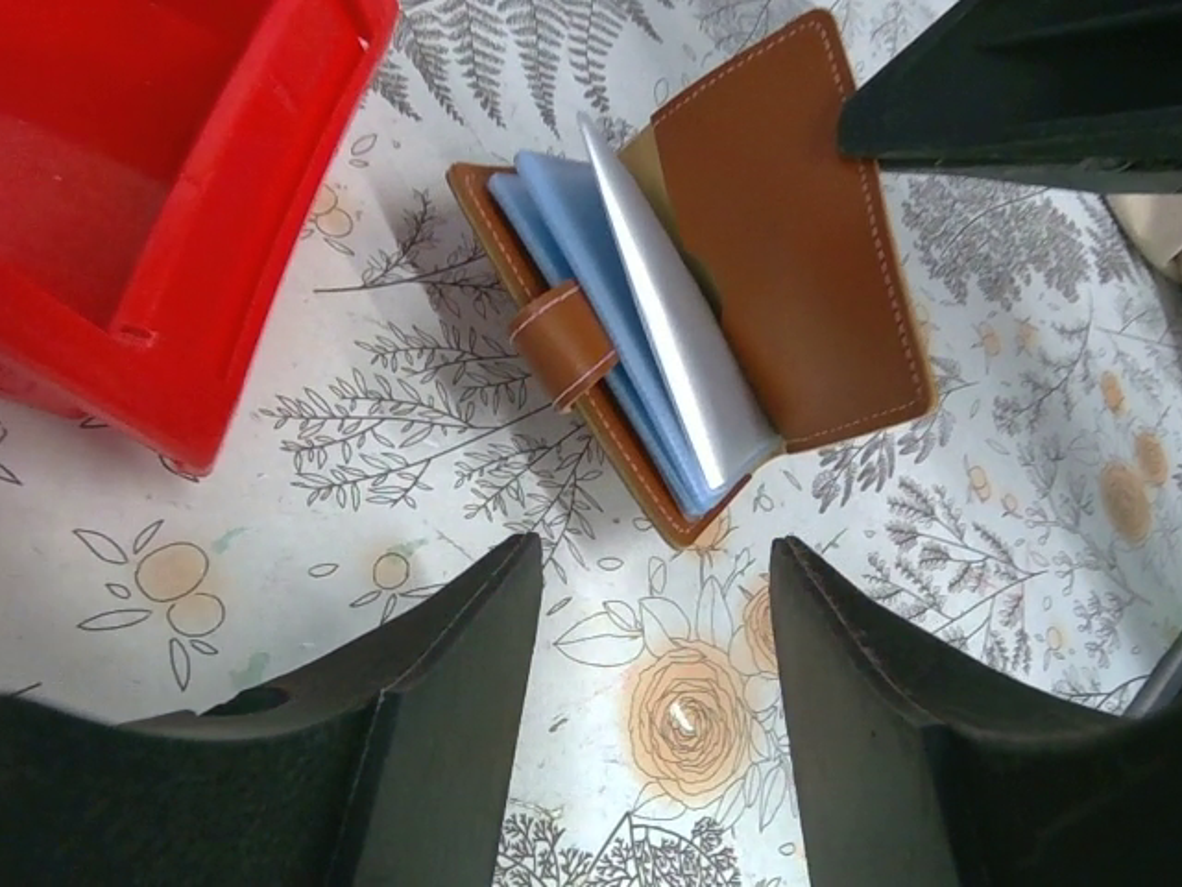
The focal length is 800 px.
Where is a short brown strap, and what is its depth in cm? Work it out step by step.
Position in the image: (562, 344)
Edge pixels: (536, 298), (592, 387)
Size in the image = √((592 − 536)² + (387 − 298)²) = 105 px
Real size ≈ 2.3 cm
Distance from the camera = focal length × real size / size in the image = 800 × 2.3 / 105 = 17.5 cm
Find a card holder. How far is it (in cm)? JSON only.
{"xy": [806, 241], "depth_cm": 19.8}
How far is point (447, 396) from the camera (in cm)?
20.0
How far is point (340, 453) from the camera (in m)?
0.182
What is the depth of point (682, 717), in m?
0.211
